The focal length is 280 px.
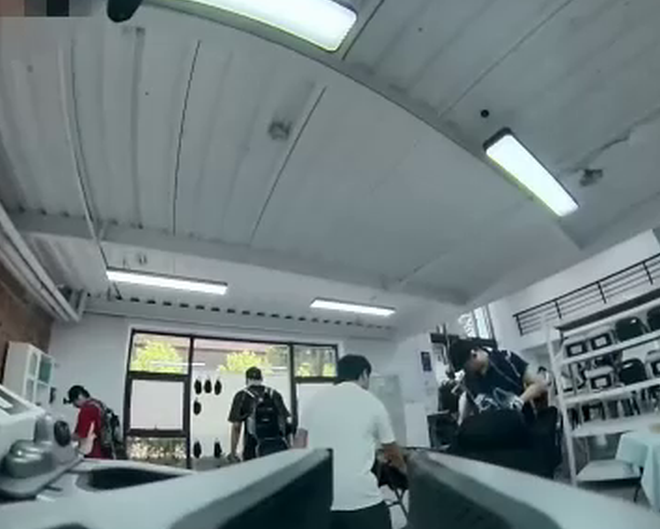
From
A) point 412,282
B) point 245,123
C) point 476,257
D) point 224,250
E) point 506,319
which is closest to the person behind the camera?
point 245,123

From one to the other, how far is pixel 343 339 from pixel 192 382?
258.7 centimetres

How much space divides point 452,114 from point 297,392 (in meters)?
4.387

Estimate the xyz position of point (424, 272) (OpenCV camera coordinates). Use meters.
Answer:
(1.192, 0.087, 3.469)

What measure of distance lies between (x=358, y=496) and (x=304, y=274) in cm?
226.0

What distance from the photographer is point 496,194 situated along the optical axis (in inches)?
88.33

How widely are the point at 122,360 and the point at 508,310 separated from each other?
831.3 cm

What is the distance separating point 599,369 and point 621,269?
542.6 cm

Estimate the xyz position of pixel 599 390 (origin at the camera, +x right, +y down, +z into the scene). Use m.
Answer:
(2.703, 1.168, 1.881)

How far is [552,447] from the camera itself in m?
0.791

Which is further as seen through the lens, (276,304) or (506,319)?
(506,319)

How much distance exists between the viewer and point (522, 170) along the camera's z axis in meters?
1.554

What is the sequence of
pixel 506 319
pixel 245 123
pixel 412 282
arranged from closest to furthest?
pixel 245 123 < pixel 412 282 < pixel 506 319

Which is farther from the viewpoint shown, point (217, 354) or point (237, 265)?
point (217, 354)

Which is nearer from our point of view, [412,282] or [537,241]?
[537,241]

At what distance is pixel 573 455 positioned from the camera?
1.769 m

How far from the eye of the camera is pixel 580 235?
8.819 ft

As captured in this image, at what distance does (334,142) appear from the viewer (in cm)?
187.9

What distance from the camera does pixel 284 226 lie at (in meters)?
2.621

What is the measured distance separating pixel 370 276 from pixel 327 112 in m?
2.116

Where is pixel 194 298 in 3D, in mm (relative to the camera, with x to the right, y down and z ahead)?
(-1891, 435, 3800)

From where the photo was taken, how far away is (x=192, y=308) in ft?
13.307

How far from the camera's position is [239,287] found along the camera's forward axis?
3607mm
